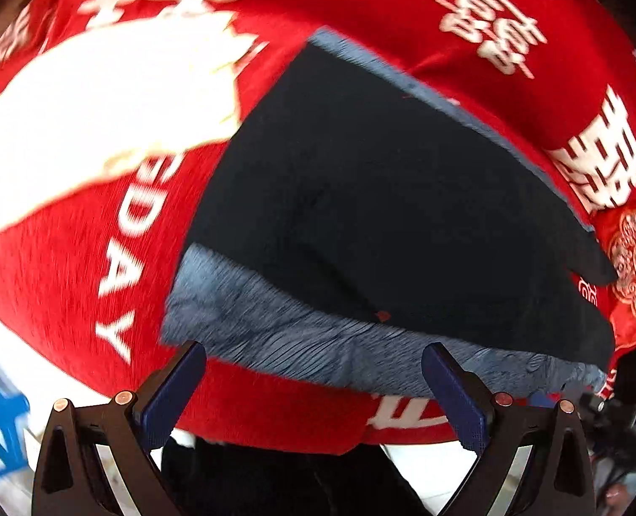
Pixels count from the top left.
camera depth of pixel <175, 273> (metres) ... 0.144
lens-to-pixel <337, 333> distance (metres) ... 0.151
pixel <131, 285> / pixel <268, 113> distance (metres) ... 0.159
